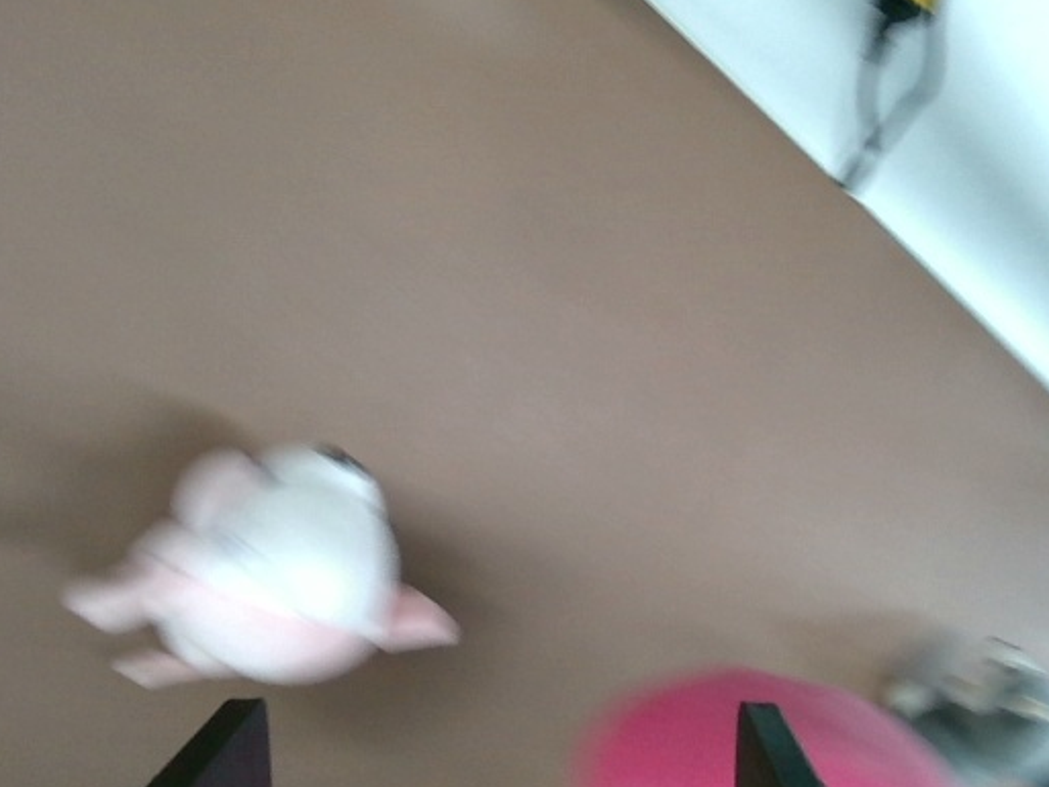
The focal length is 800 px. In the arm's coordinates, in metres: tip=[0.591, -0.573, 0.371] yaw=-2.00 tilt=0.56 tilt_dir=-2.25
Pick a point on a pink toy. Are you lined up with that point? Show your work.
Pink toy: pixel (266, 583)
Going straight down, the gripper lands at: (272, 505)
Offset right in the image ≈ -0.008 m
Offset up in the image ≈ -0.029 m
Image right, in the arm's axes = (cos(yaw), sin(yaw)) = (cos(-2.00), sin(-2.00)) = (-0.416, -0.909)
Image up, in the arm's axes = (-sin(yaw), cos(yaw)) = (0.909, -0.416)
Move = offset right × image right + offset up × image up = -0.008 × (-0.416, -0.909) + (-0.029) × (0.909, -0.416) = (-0.023, 0.019) m
New position = tip + move = (0.591, -0.573) + (-0.023, 0.019) = (0.568, -0.554) m
Length of the move = √((-0.023)² + 0.019²) = 0.030 m
Lined up (within 0.02 m)? 0.030 ≥ 0.02, so no
